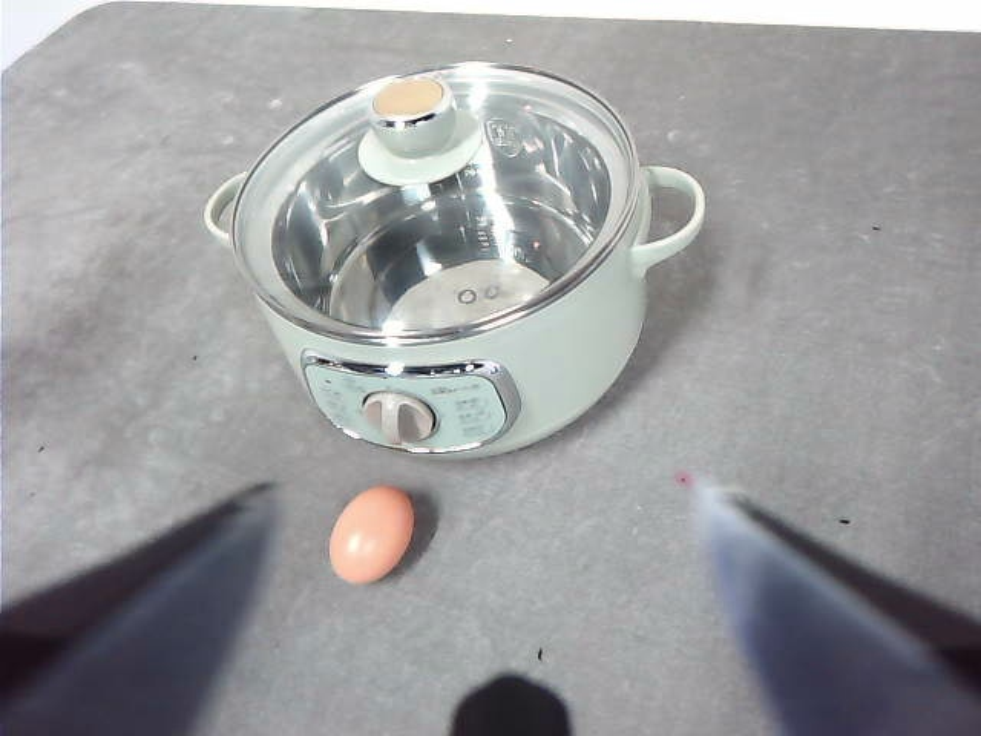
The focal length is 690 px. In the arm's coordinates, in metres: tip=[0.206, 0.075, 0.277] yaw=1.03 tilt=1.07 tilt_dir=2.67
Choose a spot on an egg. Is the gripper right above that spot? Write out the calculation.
Egg: at (371, 534)
Spot straight below the gripper: below the image
Error right in the image: about -0.098 m
Error up in the image: about 0.109 m
Image right, in the arm's axes = (cos(yaw), sin(yaw)) = (cos(1.03), sin(1.03)) = (0.515, 0.857)
Image up, in the arm's axes = (-sin(yaw), cos(yaw)) = (-0.857, 0.515)
Move = error right * image right + error up * image up = -0.098 * (0.515, 0.857) + 0.109 * (-0.857, 0.515) = (-0.144, -0.028) m
New position = tip + move = (0.206, 0.075) + (-0.144, -0.028) = (0.062, 0.047) m
Length of the move = sqrt((-0.144)^2 + (-0.028)^2) = 0.147 m
Lined up (within 0.02 m)? 0.147 >= 0.02, so no
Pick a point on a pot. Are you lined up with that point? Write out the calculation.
Pot: at (462, 361)
Spot straight below the gripper: below the image
Error right in the image: about -0.036 m
Error up in the image: about 0.157 m
Image right, in the arm's axes = (cos(yaw), sin(yaw)) = (cos(1.03), sin(1.03)) = (0.515, 0.857)
Image up, in the arm's axes = (-sin(yaw), cos(yaw)) = (-0.857, 0.515)
Move = error right * image right + error up * image up = -0.036 * (0.515, 0.857) + 0.157 * (-0.857, 0.515) = (-0.153, 0.050) m
New position = tip + move = (0.206, 0.075) + (-0.153, 0.050) = (0.053, 0.125) m
Length of the move = sqrt((-0.153)^2 + 0.050^2) = 0.161 m
Lined up (within 0.02 m)? 0.161 >= 0.02, so no
